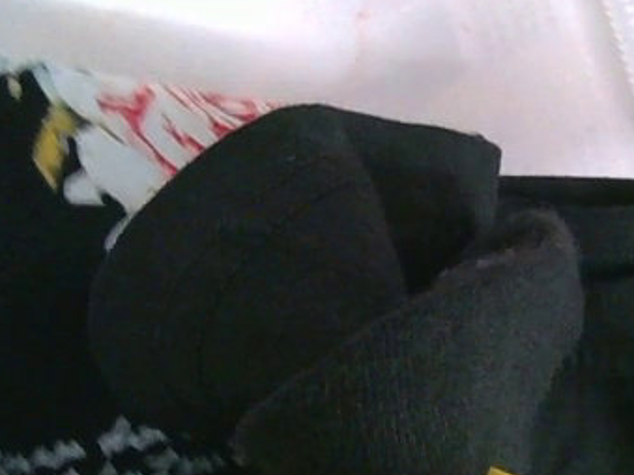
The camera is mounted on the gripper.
please estimate depth for the spot at pixel <520, 70>
Reply in plain English. About 0.410 m from the camera.
Is the camera more than 0.09 m away from the spot at pixel <90, 457>? Yes or no? Yes
How far into the scene is the spot at pixel <36, 85>, counting from the camera? Reply in plain English. The depth is 0.205 m.
What is the depth separation between the spot at pixel <148, 376> and the spot at pixel <618, 264>, the farther of the two? Reply in plain English. Something like 0.072 m.
Report the depth value at the spot at pixel <255, 32>. Reply in plain English. 0.270 m or so.
